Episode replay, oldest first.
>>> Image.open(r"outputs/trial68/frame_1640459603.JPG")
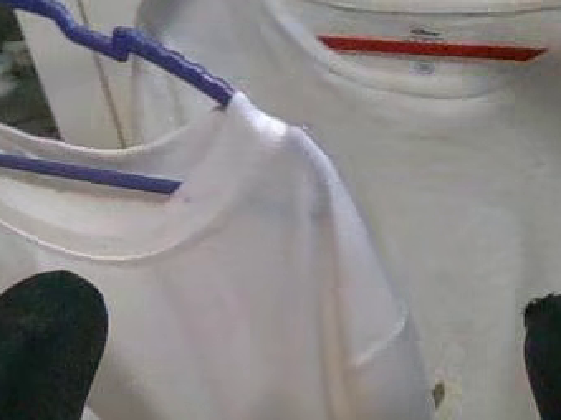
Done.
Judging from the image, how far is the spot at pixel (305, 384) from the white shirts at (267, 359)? ~0.021 m
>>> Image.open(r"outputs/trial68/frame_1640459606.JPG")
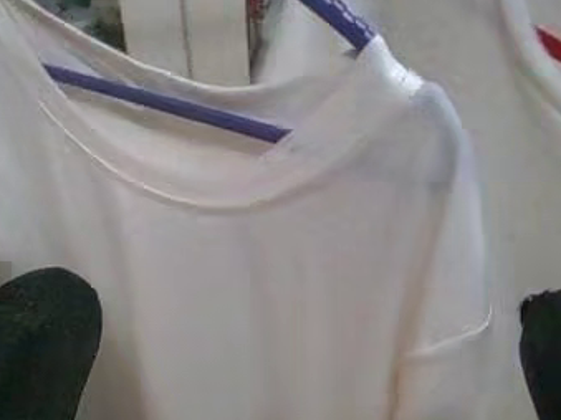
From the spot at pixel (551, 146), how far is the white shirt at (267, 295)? ~0.165 m
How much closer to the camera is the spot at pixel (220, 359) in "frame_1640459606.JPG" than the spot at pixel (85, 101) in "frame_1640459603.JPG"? 0.455 m
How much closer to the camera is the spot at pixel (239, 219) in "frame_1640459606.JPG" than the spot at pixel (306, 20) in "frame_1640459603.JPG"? 0.098 m
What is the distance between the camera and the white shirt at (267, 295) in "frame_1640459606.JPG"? ~0.301 m
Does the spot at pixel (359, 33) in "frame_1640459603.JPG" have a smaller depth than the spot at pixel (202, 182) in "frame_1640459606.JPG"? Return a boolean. false
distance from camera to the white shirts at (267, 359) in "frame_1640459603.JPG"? ~0.314 m
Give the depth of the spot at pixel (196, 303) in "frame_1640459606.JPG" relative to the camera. ~0.327 m
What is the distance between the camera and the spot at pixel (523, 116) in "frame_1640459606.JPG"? ~0.350 m
